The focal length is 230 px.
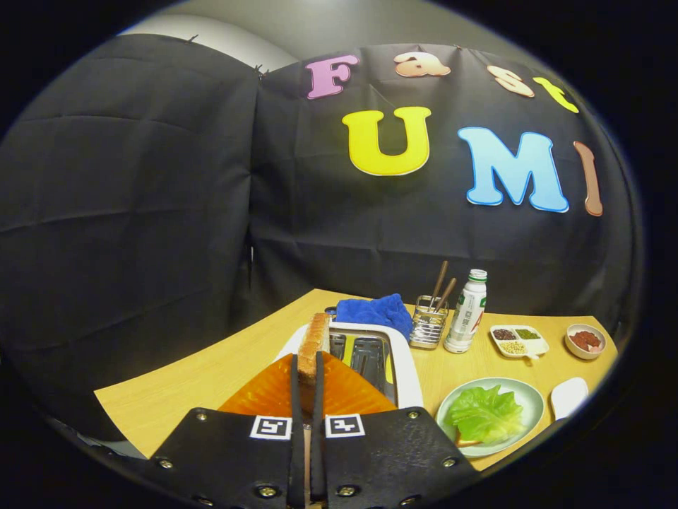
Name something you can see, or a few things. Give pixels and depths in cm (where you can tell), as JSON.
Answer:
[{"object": "white bottle", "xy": [467, 312], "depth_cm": 41.2}, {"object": "white toaster", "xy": [409, 367], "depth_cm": 16.7}, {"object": "green leafy lettuce", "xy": [484, 415]}, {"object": "wooden tabletop", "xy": [182, 382], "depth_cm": 27.1}, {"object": "pale green round plate", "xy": [527, 396]}]

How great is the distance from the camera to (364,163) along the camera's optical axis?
0.760m

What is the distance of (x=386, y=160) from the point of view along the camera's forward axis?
72.2 cm

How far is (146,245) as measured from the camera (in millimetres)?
568

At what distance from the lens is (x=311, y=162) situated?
84.9 cm

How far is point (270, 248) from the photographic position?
1000 mm

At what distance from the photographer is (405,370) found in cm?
16.4

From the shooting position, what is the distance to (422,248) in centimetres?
70.7

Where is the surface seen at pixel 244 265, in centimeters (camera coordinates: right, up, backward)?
(-45.1, -5.8, -103.7)

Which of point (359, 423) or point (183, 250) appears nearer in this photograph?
point (359, 423)

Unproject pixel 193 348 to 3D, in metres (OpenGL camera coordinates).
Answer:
(-0.608, -0.458, -0.767)

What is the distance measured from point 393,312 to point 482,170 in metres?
0.561

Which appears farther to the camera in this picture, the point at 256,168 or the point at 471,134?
the point at 256,168

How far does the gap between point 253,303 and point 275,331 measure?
659mm

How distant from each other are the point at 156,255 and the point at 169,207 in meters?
0.200

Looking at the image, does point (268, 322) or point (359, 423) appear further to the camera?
point (268, 322)

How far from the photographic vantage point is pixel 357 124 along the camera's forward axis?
2.448 feet

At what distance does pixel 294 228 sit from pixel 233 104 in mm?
781
